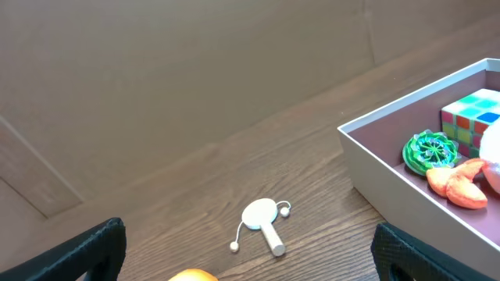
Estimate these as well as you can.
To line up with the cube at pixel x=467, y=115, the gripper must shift right.
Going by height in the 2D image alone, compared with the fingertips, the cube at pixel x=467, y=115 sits higher.
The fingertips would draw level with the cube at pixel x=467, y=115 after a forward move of 0.189 m.
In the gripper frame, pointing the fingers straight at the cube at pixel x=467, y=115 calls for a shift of 0.237 m right and 0.024 m down.
